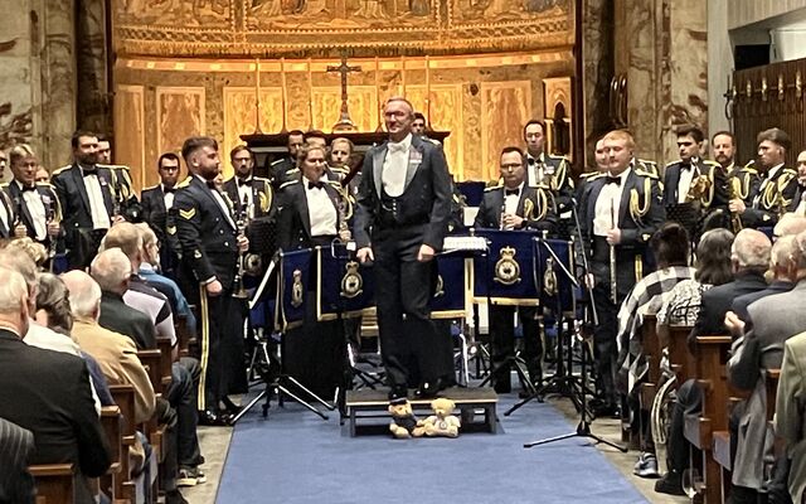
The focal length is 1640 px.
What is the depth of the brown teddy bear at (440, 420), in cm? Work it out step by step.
Endpoints: (419, 422), (460, 422)
Actual span: about 26.4 cm
Span in pixels = 460 - 419 = 41 px
Distance from the camera = focal length * actual span / span in pixels = 1640 * 26.4 / 41 = 1056.0 cm
